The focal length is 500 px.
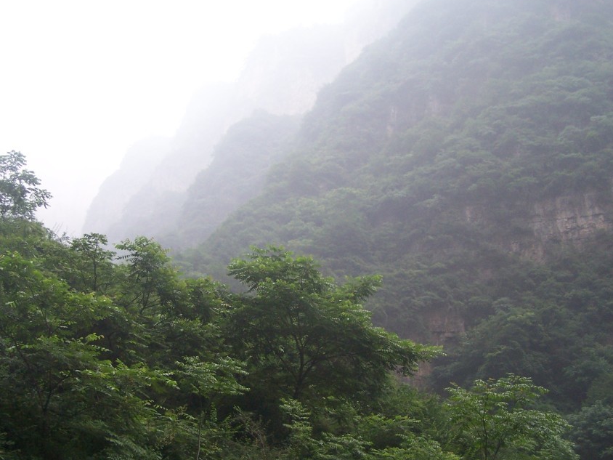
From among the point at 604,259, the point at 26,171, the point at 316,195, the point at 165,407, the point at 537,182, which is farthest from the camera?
the point at 316,195

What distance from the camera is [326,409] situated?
1040 cm

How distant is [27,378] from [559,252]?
35799 mm

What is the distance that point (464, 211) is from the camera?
1604 inches

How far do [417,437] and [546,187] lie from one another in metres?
32.5

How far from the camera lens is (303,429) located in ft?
25.0

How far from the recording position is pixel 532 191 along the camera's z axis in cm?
3887

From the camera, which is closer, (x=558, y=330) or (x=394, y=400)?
(x=394, y=400)

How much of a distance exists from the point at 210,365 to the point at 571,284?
3030cm

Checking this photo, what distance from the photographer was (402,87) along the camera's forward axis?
5771cm

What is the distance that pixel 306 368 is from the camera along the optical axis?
442 inches

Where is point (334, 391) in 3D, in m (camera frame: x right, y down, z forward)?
(0.61, 3.55, 10.94)

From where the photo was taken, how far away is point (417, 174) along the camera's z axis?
44.5 m

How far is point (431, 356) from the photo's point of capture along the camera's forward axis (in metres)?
10.7

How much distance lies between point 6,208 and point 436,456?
21.1m

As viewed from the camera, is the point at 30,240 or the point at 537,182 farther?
the point at 537,182

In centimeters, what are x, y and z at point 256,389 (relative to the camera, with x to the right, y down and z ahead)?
(-107, 343, 1065)

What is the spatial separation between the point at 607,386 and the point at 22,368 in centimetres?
2392

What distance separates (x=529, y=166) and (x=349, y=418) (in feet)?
113

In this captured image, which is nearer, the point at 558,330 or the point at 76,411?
the point at 76,411

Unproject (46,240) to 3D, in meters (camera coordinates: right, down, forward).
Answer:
(-7.57, 0.32, 14.30)

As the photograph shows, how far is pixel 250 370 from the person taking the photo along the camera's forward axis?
423 inches

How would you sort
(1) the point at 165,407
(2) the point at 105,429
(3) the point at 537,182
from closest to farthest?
1. (2) the point at 105,429
2. (1) the point at 165,407
3. (3) the point at 537,182
